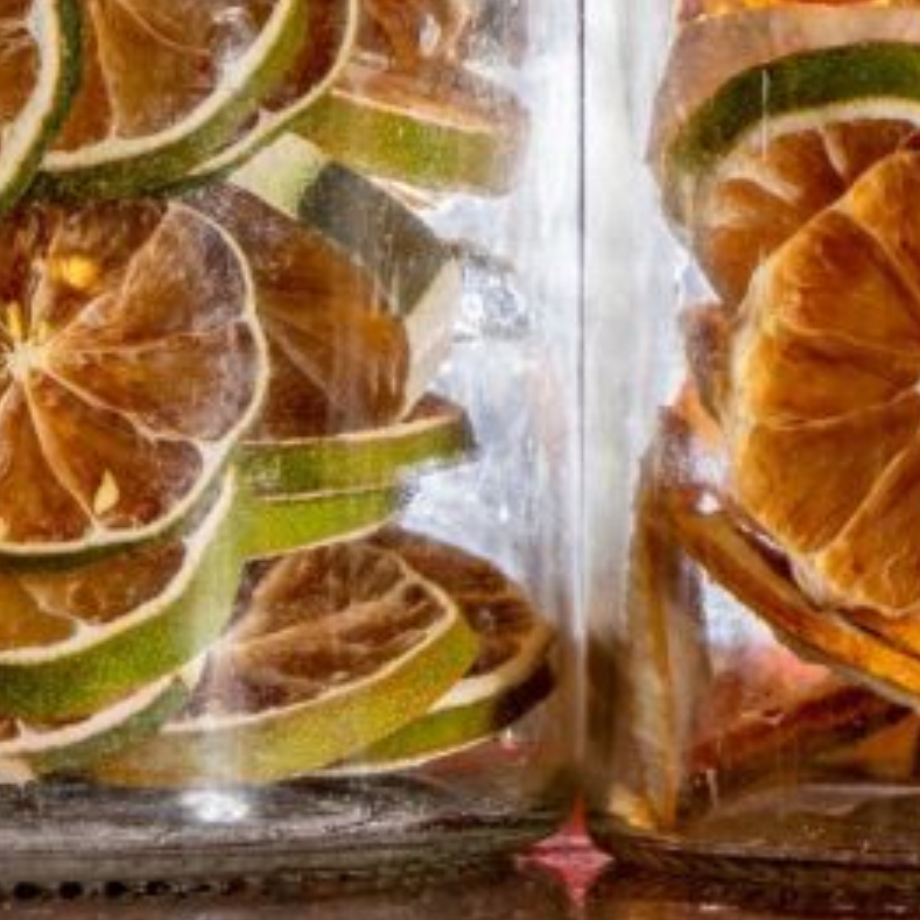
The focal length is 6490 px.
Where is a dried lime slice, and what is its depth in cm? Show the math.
Pixel: (309, 669)
Edge pixels: (106, 781), (439, 592)
Apparent size = √((439 − 106)² + (781 − 592)²) = 383 px
True size ≈ 3.5 cm
Distance from the camera = focal length × true size / apparent size = 6490 × 3.5 / 383 = 59.3 cm
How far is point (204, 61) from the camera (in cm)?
59.0
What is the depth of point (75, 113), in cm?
58.6
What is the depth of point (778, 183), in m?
0.592
